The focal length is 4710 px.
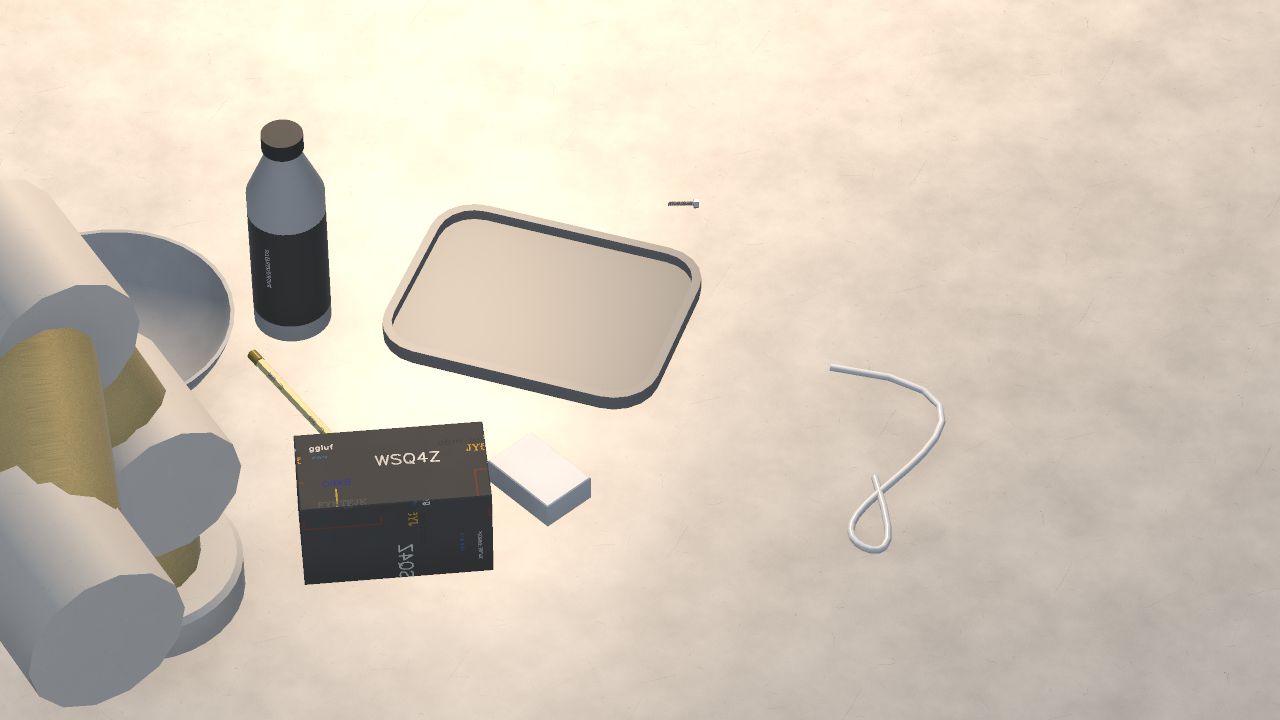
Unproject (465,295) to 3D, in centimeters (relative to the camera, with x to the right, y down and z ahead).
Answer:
(-12.7, -4.7, 342.7)

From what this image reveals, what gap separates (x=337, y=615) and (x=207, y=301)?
0.29m

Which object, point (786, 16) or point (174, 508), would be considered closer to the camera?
point (174, 508)

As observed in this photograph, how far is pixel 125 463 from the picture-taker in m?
3.05

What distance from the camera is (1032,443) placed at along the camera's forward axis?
10.920 feet

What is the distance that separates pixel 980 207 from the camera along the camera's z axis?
11.493 ft

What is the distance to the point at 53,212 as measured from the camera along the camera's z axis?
2.98 m

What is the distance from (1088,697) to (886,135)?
0.57m

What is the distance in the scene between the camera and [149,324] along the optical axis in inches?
133.82

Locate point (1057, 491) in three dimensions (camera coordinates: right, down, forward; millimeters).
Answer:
(292, 92, 3295)

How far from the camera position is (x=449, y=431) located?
3228 millimetres

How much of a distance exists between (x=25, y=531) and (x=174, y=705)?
0.33 m

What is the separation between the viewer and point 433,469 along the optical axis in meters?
3.20

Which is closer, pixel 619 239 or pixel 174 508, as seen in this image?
pixel 174 508

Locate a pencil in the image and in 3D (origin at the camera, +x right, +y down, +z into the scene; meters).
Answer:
(288, 392), at (-0.250, 0.023, 3.349)

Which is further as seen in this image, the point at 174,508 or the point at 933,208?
the point at 933,208

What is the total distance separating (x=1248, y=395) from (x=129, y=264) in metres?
0.81

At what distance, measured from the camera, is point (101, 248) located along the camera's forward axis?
11.159 feet
